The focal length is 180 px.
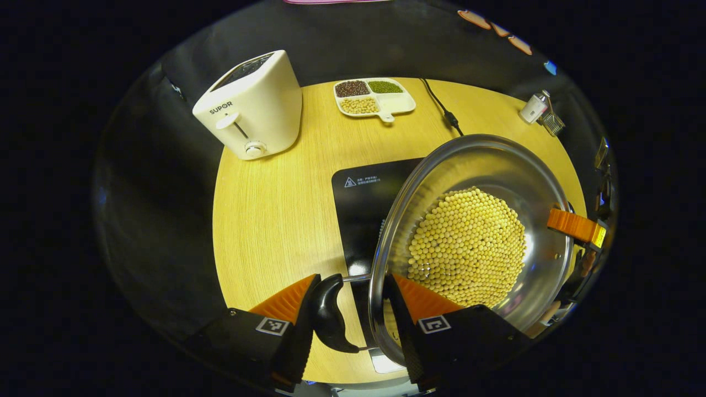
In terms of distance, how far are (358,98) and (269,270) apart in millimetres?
390

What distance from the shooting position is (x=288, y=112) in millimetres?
230

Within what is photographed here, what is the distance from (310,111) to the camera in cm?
31.5

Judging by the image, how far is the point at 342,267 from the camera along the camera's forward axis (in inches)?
8.61

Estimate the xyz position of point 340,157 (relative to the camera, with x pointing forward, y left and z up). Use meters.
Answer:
(0.273, 0.019, 0.081)

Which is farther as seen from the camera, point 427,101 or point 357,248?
point 427,101

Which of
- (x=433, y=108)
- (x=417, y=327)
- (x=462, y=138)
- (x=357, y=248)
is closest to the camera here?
(x=417, y=327)

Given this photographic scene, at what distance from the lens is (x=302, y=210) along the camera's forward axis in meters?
0.249

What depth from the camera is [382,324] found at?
0.322ft

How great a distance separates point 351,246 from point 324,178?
121mm

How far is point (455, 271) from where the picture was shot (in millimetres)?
148

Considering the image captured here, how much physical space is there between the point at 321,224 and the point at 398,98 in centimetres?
31.9

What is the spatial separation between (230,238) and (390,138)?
335 millimetres

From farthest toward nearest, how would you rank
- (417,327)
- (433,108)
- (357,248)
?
(433,108), (357,248), (417,327)

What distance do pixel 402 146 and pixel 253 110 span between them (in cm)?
23.8

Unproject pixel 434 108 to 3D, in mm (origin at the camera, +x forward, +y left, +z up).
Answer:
(301, -180, 233)

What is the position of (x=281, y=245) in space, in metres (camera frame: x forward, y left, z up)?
(0.233, 0.102, -0.070)

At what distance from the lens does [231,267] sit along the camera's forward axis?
0.223 metres

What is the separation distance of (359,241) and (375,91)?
0.342 meters

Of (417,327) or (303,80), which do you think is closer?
(417,327)

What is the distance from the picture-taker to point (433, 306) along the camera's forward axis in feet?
0.261

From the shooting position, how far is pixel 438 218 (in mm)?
172
